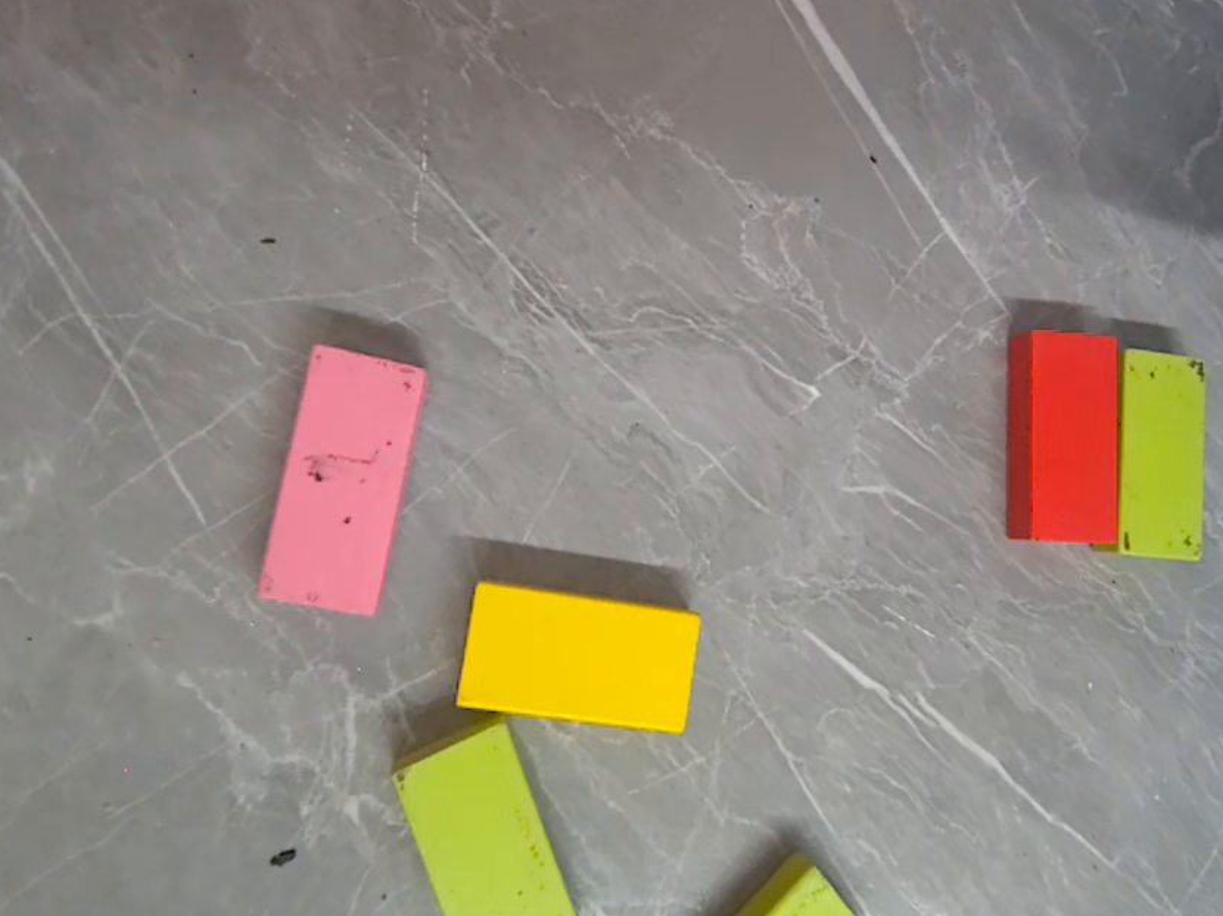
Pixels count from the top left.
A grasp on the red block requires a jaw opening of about 0.034 metres.
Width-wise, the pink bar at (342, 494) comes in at 0.028 metres.
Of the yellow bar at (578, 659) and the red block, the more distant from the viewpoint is the red block.
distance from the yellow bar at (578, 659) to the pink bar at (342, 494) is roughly 0.071 metres
